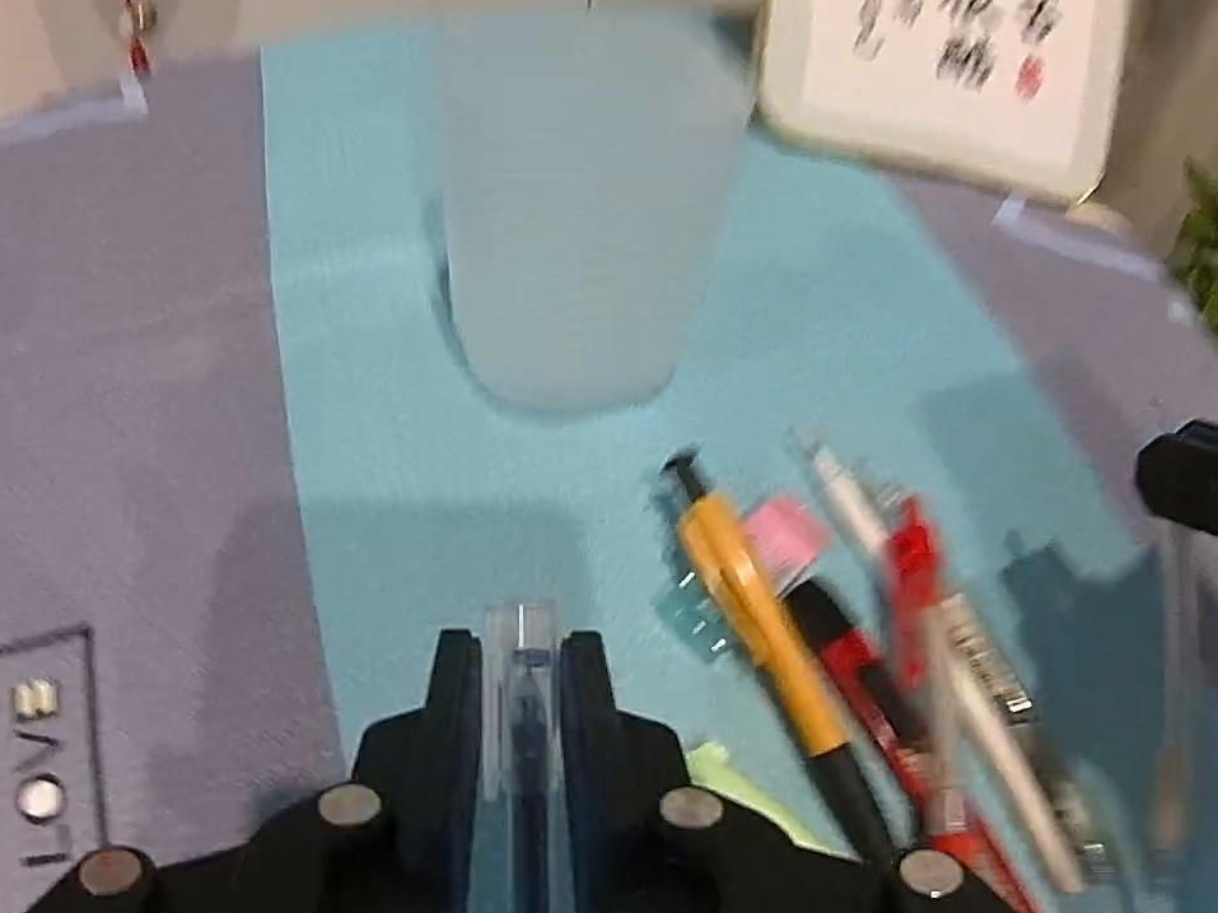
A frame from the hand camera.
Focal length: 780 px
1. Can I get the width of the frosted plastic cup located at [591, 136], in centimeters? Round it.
7
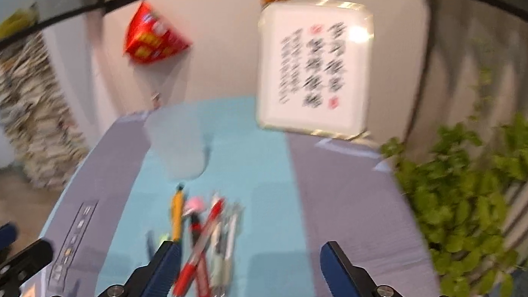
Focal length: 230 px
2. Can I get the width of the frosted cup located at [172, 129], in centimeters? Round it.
7
